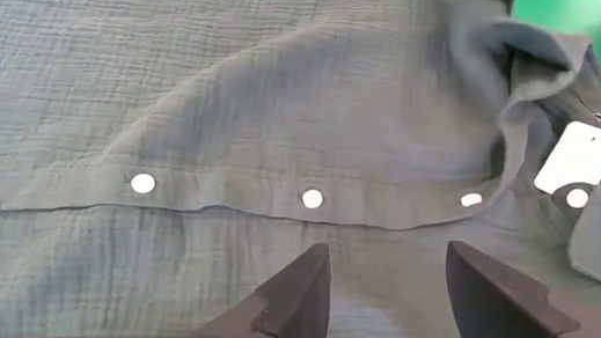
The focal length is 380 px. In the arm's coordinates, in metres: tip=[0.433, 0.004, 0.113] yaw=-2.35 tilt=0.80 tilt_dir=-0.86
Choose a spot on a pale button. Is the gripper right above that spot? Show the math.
Pale button: at (141, 182)
Spot straight below the gripper: (353, 318)
Offset right in the picture: about -0.125 m
Offset up in the picture: about 0.075 m
Picture right, in the arm's axes = (cos(yaw), sin(yaw)) = (cos(-2.35), sin(-2.35)) = (-0.703, -0.711)
Picture up, in the arm's axes = (-sin(yaw), cos(yaw)) = (0.711, -0.703)
Move = offset right * picture right + offset up * picture up = -0.125 * (-0.703, -0.711) + 0.075 * (0.711, -0.703) = (0.141, 0.036) m
New position = tip + move = (0.433, 0.004) + (0.141, 0.036) = (0.574, 0.040) m
Length of the move = sqrt(0.141^2 + 0.036^2) = 0.146 m
Lined up (within 0.02 m)? 0.146 >= 0.02, so no
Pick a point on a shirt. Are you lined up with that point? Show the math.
Shirt: at (221, 130)
Spot straight below the gripper: (353, 318)
Offset right in the picture: about -0.084 m
Offset up in the picture: about 0.115 m
Picture right, in the arm's axes = (cos(yaw), sin(yaw)) = (cos(-2.35), sin(-2.35)) = (-0.703, -0.711)
Picture up, in the arm's axes = (-sin(yaw), cos(yaw)) = (0.711, -0.703)
Move = offset right * picture right + offset up * picture up = -0.084 * (-0.703, -0.711) + 0.115 * (0.711, -0.703) = (0.141, -0.021) m
New position = tip + move = (0.433, 0.004) + (0.141, -0.021) = (0.574, -0.017) m
Length of the move = sqrt(0.141^2 + (-0.021)^2) = 0.143 m
Lined up (within 0.02 m)? 0.143 >= 0.02, so no
